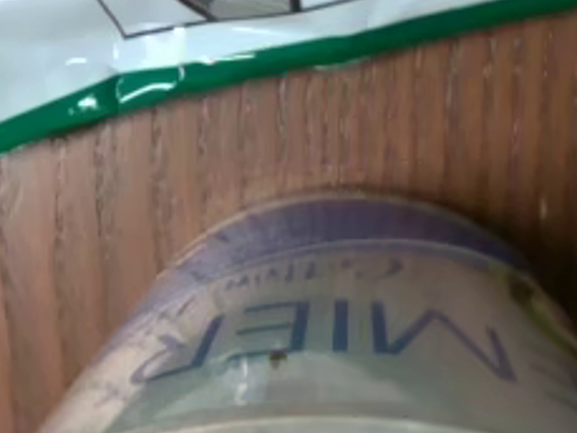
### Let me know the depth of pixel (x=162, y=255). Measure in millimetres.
127 millimetres.

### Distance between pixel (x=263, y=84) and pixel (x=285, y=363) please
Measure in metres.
0.063 metres.

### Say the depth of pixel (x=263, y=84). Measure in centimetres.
11.9 centimetres.

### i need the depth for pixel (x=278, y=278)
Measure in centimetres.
8.4 centimetres.

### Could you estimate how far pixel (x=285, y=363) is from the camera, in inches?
2.5 inches.

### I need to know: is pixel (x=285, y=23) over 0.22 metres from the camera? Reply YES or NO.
NO.

